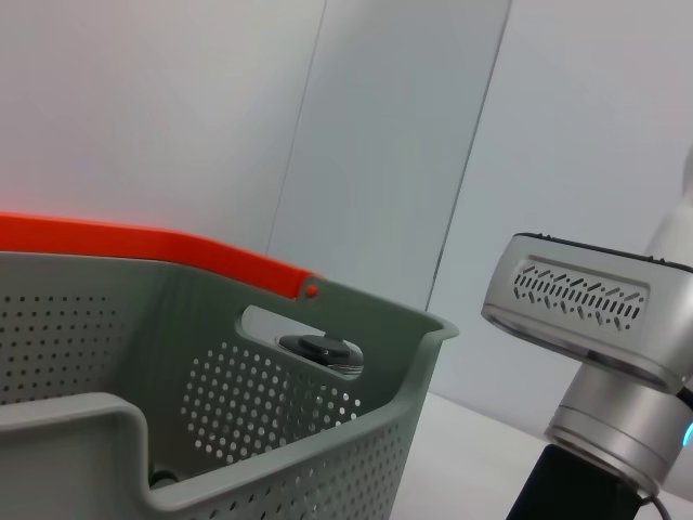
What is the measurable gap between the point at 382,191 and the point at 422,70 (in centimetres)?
14.6

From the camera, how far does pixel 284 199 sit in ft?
2.045

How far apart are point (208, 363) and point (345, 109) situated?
299mm

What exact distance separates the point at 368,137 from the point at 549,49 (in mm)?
316

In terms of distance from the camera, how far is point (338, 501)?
0.314 metres

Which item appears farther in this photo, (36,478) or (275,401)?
(275,401)

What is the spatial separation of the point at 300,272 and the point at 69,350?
0.168 metres

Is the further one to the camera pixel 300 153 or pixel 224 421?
pixel 300 153

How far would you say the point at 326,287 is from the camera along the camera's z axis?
47.4cm

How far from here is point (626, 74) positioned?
0.824m

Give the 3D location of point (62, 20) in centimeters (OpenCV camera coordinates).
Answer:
(-16.6, -14.6, 39.8)

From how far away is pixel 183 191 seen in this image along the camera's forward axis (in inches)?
20.29

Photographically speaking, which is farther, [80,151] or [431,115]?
[431,115]

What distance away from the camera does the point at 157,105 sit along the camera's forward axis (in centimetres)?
47.2

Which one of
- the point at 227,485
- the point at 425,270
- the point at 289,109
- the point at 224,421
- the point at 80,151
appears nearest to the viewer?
the point at 227,485

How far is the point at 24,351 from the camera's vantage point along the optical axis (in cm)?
43.1

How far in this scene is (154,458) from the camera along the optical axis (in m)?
0.521

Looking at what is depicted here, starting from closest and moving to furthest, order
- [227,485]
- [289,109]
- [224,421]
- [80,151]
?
[227,485] → [80,151] → [224,421] → [289,109]

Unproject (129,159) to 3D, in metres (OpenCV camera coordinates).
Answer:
(-0.148, -0.073, 0.466)

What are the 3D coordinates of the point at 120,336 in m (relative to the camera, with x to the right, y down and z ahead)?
(-0.162, 0.054, 0.491)

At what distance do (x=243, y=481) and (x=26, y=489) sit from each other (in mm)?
80

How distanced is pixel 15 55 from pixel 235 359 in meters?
0.251

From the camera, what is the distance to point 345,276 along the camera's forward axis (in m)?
0.760
